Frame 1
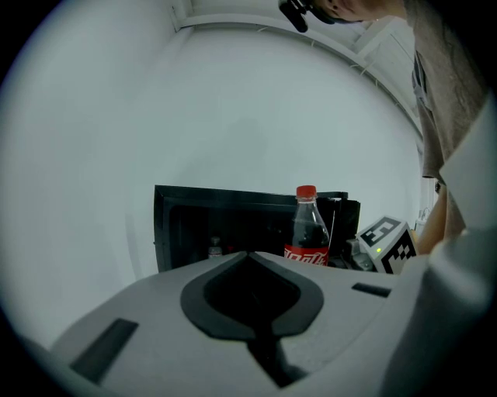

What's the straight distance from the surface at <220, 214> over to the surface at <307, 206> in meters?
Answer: 0.385 meters
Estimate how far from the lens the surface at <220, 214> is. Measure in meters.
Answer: 0.478 meters
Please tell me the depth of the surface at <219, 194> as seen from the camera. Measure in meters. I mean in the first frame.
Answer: 0.199 meters
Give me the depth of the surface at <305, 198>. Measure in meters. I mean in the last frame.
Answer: 0.155 meters
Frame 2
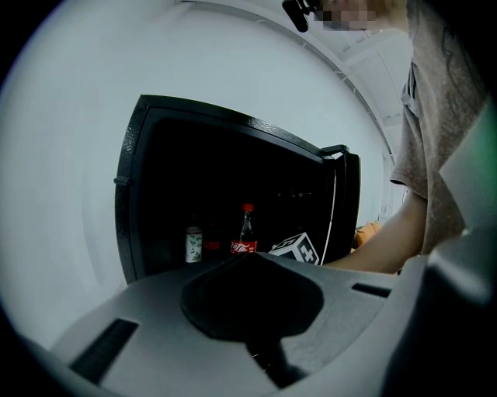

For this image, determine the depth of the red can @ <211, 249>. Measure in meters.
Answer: 0.387 meters
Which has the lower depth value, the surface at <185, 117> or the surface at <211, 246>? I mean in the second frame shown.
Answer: the surface at <185, 117>
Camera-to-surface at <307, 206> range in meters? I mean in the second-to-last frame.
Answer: 0.152 meters
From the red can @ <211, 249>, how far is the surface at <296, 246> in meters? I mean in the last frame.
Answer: 0.314 meters
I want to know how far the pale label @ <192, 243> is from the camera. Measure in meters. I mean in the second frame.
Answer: 0.354 meters
